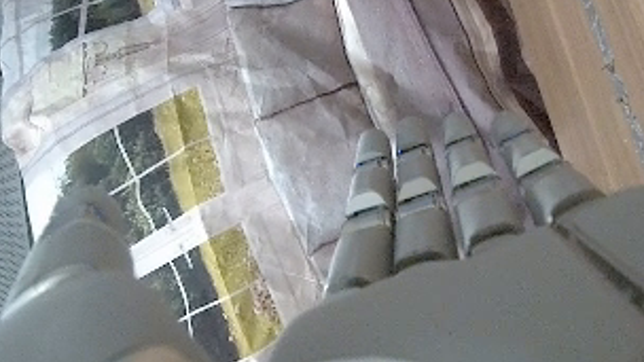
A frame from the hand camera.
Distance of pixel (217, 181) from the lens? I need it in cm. 62.9
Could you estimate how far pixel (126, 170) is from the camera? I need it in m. 0.681
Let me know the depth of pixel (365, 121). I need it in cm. 61.1
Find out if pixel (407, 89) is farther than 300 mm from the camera yes
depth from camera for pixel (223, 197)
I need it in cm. 62.5
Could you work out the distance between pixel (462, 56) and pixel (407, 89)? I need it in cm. 8.3
